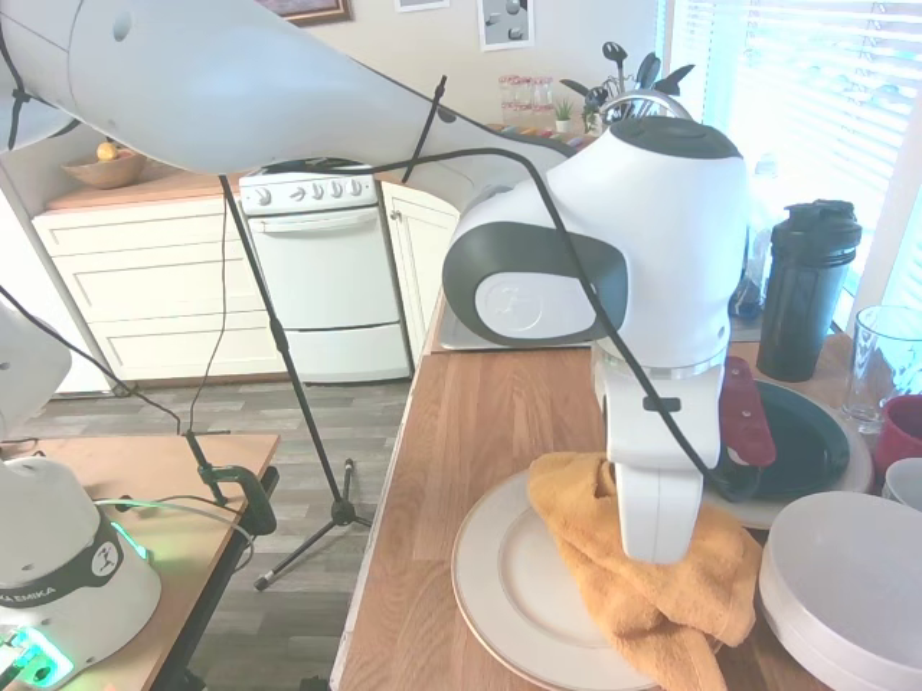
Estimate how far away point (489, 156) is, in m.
0.407
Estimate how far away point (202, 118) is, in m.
0.301
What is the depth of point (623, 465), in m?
0.347
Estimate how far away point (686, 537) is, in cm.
34.6
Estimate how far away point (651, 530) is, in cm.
35.0
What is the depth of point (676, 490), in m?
0.336
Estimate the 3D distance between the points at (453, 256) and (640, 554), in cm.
22.5
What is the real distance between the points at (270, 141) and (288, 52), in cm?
5.1
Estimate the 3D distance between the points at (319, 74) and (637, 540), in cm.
35.1
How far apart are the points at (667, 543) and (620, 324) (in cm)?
14.3
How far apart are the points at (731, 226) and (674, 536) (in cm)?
18.8
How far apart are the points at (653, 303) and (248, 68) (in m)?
0.256
